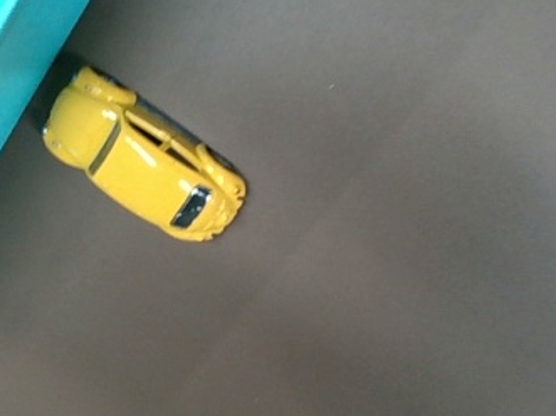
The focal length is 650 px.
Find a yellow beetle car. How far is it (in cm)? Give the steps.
Position in the image: (143, 158)
Endpoints: (57, 97), (229, 221)
Size in pixels = √((229 - 57)² + (221 - 97)²) = 212 px
True size ≈ 10.3 cm
Depth = focal length · true size / size in pixels = 650 · 10.3 / 212 = 31.6 cm
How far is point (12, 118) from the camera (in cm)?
32.7
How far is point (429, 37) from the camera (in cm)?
31.1
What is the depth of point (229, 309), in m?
0.368
